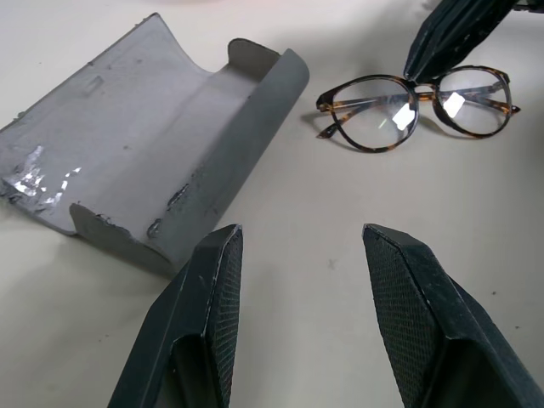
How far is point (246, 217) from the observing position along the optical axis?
6.87 inches

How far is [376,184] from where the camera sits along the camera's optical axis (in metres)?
0.18

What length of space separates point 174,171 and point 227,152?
51 millimetres

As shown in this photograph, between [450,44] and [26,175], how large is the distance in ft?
0.78

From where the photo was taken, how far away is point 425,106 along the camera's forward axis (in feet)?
0.72

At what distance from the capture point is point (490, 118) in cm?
21.1

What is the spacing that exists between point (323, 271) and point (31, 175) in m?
0.15

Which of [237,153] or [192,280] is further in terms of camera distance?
[237,153]

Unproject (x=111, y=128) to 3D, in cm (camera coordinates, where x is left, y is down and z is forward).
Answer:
(9.3, -4.5, 19.2)

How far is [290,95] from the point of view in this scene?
0.19m

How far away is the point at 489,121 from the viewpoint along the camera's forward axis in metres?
0.21

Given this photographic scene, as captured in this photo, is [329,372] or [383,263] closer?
[383,263]

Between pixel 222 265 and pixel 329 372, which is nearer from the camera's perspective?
pixel 222 265

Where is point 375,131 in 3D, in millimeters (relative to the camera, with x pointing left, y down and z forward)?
(-64, -46, 207)

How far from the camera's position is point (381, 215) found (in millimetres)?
171

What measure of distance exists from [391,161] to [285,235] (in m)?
0.08

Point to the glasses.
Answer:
[383, 116]

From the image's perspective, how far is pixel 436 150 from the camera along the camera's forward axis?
19.7 centimetres
